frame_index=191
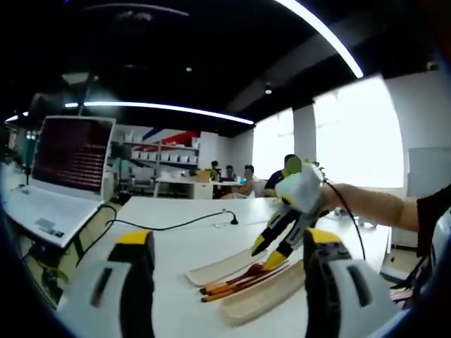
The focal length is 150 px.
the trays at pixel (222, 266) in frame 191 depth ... 30 centimetres.
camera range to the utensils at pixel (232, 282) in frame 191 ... 24 centimetres.
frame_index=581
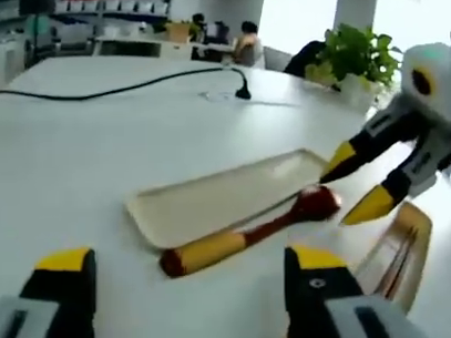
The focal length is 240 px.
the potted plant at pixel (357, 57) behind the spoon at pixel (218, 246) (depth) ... 61 centimetres.
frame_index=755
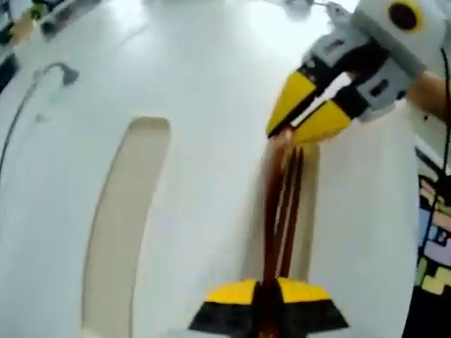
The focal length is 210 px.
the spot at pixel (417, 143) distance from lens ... 32 centimetres.
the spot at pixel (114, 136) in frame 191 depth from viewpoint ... 387 centimetres.
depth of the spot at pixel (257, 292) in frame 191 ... 20 centimetres.
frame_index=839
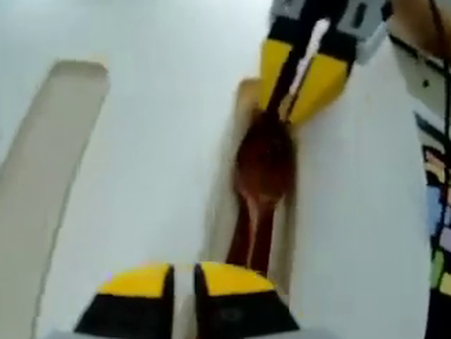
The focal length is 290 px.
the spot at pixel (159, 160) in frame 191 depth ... 456 centimetres.
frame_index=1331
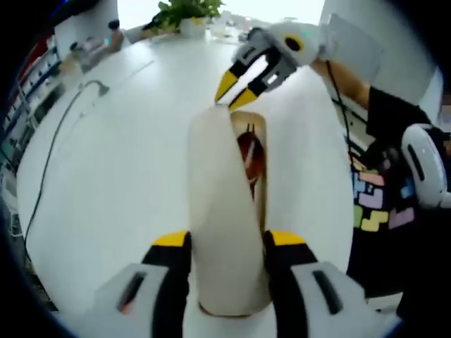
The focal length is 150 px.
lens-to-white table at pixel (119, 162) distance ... 17 centimetres.
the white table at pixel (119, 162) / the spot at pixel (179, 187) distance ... 10 centimetres.
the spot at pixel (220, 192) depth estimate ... 12 centimetres.
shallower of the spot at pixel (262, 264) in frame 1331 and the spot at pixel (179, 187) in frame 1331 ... The spot at pixel (262, 264) in frame 1331.
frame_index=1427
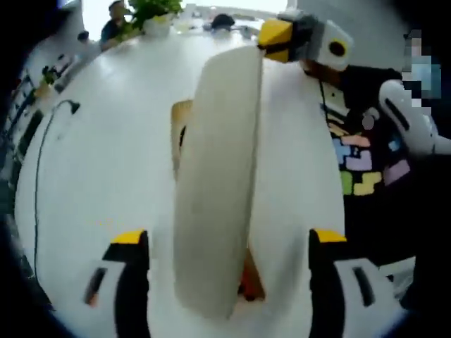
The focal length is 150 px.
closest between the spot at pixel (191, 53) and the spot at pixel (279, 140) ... The spot at pixel (279, 140).
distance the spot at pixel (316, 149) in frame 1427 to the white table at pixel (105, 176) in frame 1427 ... 29 centimetres.
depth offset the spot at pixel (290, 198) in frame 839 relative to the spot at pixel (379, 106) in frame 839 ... -9 centimetres.
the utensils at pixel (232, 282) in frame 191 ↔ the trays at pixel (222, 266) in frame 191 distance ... 6 centimetres.
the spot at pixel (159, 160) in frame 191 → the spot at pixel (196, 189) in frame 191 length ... 245 centimetres.
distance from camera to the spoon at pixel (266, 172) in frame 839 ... 19 centimetres.
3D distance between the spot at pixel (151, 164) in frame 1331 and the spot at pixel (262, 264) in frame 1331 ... 17 centimetres.
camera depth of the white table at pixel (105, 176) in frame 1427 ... 14 centimetres.
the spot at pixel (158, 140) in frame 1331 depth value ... 19 centimetres.
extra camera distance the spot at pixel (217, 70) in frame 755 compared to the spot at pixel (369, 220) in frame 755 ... 10 centimetres.
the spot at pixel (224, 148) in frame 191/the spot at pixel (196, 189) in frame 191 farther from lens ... The spot at pixel (224, 148) in frame 191.
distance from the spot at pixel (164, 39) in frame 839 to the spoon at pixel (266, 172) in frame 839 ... 17 centimetres.
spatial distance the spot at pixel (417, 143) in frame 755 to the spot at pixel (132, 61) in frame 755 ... 61 centimetres.
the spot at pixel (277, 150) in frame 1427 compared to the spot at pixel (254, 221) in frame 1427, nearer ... The spot at pixel (254, 221) in frame 1427.
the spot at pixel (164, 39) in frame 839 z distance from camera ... 26 centimetres.
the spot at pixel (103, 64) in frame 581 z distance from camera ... 60 centimetres.
